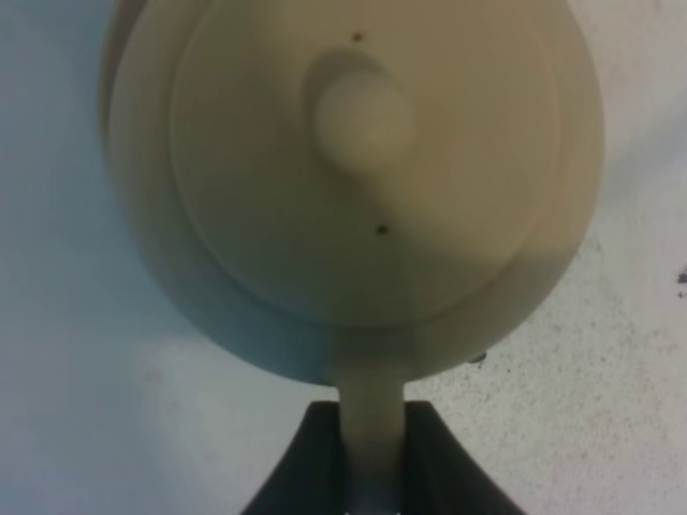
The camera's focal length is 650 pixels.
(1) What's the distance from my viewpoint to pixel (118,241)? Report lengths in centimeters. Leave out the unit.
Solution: 16.5
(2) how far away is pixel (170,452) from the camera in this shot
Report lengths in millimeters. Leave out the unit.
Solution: 178
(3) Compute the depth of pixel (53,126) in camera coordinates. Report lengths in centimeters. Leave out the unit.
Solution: 15.8
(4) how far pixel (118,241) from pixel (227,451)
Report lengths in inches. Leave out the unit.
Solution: 2.5
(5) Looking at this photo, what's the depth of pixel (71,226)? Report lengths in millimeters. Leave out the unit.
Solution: 164
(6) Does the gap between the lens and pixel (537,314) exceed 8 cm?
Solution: Yep.
